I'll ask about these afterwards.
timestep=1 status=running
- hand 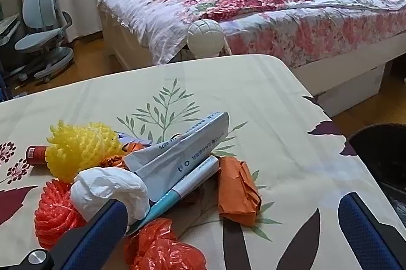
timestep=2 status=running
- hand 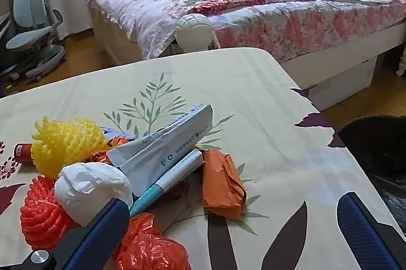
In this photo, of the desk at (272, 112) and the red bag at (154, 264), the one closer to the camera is the red bag.
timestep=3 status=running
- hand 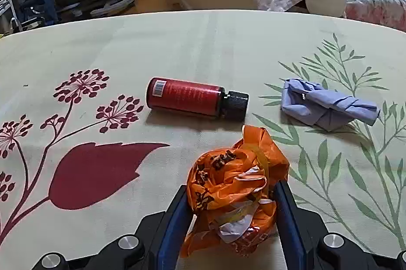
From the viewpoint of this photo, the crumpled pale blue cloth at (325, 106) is 18.0 cm away.
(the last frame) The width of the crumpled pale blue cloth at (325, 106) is 2.9 cm.
